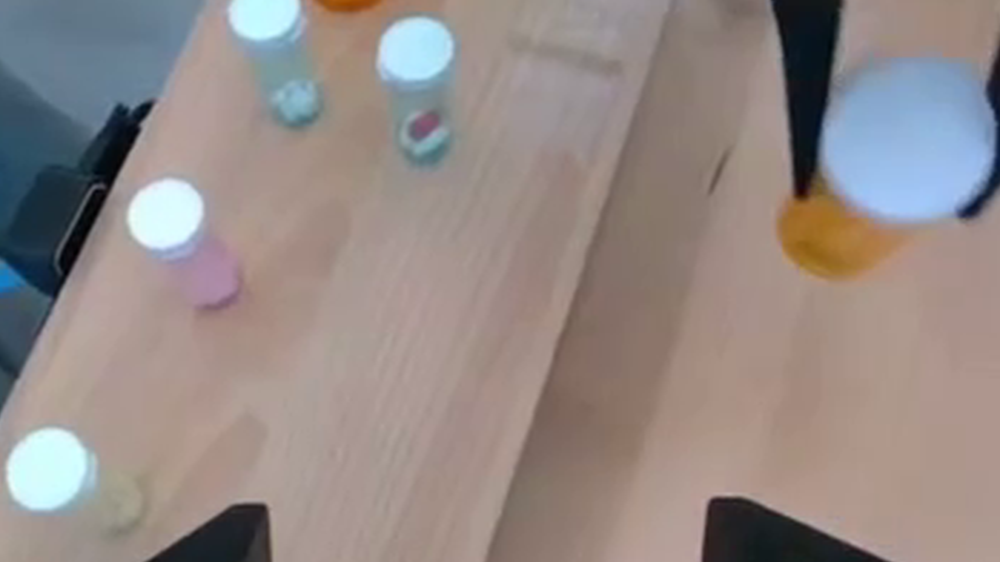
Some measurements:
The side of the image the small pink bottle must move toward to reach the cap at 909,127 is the right.
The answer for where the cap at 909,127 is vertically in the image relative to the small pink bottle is up.
